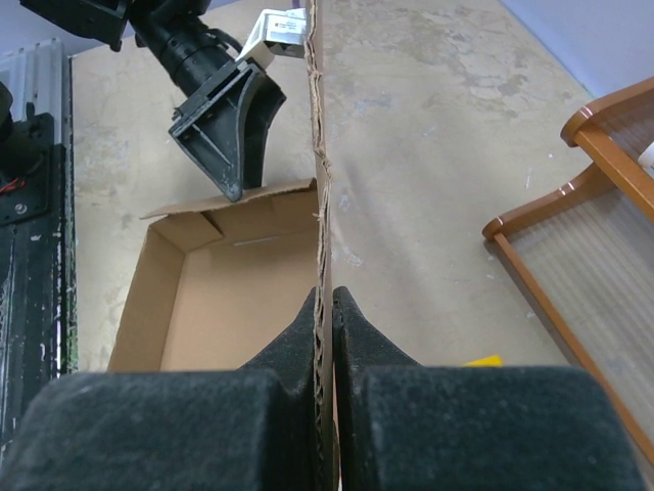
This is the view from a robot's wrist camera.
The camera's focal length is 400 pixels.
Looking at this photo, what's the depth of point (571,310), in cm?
40 cm
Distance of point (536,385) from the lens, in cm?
3 cm
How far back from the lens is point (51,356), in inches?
18 in
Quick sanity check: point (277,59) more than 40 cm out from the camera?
yes
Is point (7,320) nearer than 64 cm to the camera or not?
yes
